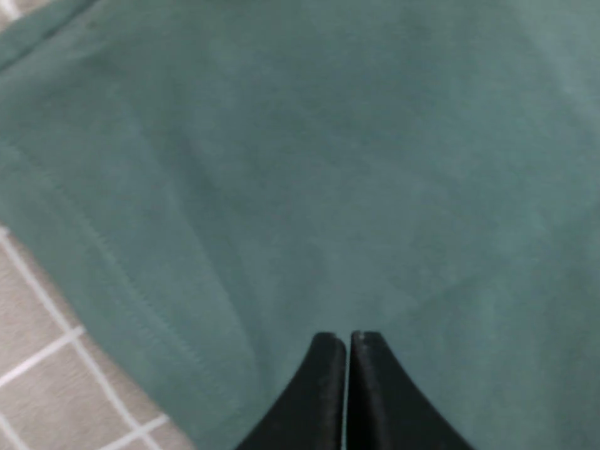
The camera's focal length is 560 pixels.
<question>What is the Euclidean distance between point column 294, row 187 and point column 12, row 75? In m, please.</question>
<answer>I get 0.092m.</answer>
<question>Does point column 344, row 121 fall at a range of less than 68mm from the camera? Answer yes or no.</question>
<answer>No</answer>
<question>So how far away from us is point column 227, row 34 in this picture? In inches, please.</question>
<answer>Looks like 6.3in.</answer>
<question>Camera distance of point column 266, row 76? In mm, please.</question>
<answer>It's roughly 160mm from the lens.</answer>
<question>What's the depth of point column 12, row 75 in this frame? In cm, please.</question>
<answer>Looks like 17.6cm.</answer>
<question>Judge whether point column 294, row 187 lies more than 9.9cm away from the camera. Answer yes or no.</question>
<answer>Yes</answer>
